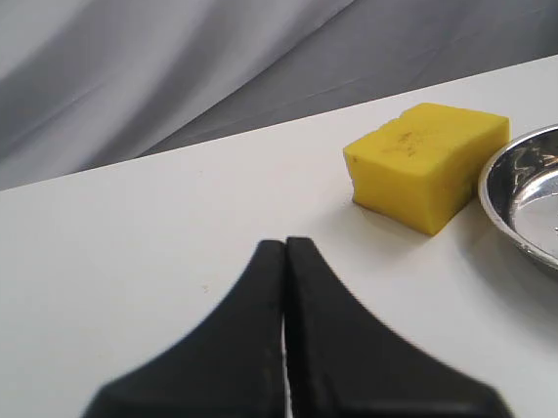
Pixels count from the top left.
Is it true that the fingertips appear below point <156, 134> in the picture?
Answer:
yes
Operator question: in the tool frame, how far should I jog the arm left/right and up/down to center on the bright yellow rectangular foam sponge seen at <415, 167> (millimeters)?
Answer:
108 mm to the right, then 67 mm down
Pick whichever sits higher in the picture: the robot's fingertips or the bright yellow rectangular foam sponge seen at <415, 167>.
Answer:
the bright yellow rectangular foam sponge seen at <415, 167>
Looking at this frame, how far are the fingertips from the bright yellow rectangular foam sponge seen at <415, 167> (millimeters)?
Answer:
292 mm
